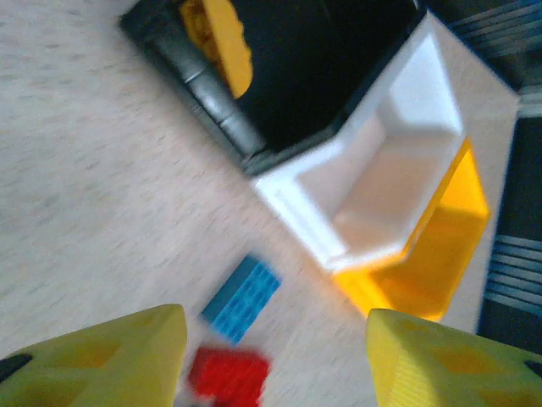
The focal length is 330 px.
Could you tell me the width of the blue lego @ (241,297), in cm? about 4 centimetres
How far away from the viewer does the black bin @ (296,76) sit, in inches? about 11 inches
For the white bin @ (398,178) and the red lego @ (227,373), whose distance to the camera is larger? the white bin
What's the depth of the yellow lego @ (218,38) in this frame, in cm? about 20 centimetres
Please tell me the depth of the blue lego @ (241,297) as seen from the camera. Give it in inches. about 10 inches
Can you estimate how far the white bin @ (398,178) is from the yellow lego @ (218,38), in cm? about 21 centimetres
